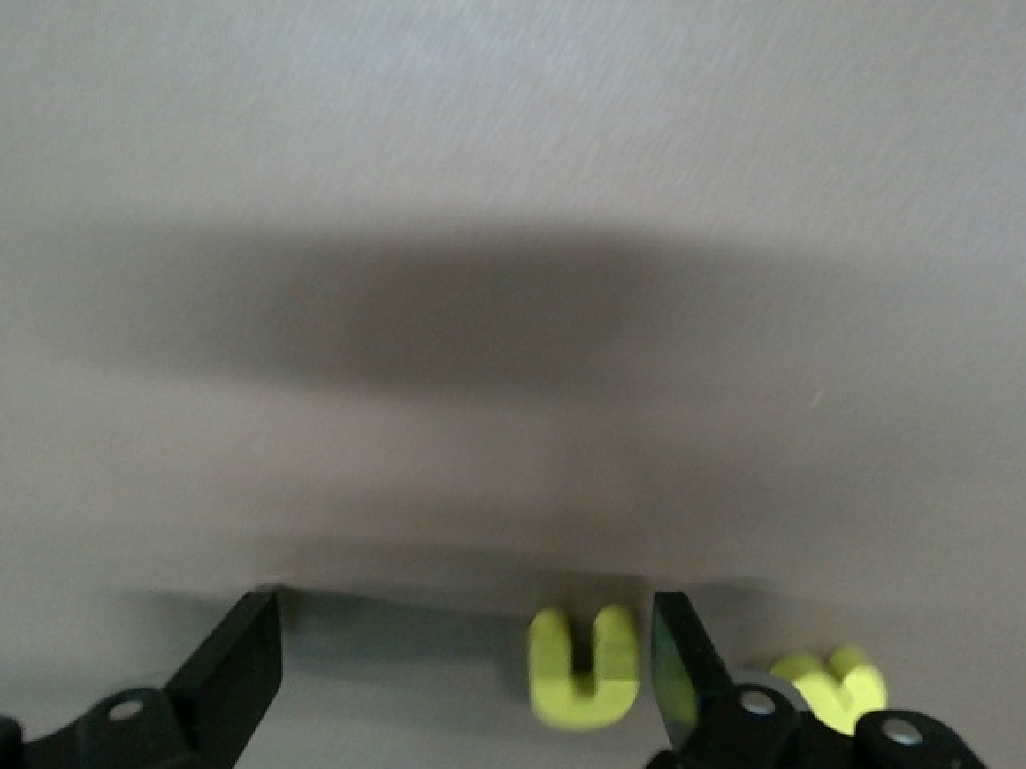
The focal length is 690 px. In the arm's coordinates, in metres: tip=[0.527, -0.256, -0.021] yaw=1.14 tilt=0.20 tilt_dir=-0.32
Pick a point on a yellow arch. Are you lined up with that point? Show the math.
Yellow arch: at (584, 665)
Where the gripper would land: (466, 611)
Error right in the picture: about 0.027 m
Error up in the picture: about -0.005 m
Picture right, in the arm's axes = (cos(yaw), sin(yaw)) = (cos(1.14), sin(1.14)) = (0.418, 0.909)
Picture up, in the arm's axes = (-sin(yaw), cos(yaw)) = (-0.909, 0.418)
Move = error right * picture right + error up * picture up = 0.027 * (0.418, 0.909) + (-0.005) * (-0.909, 0.418) = (0.016, 0.022) m
Target = tip + move = (0.527, -0.256) + (0.016, 0.022) = (0.543, -0.234) m
Length of the move = sqrt(0.016^2 + 0.022^2) = 0.027 m
Lined up (within 0.02 m)? 0.027 >= 0.02, so no
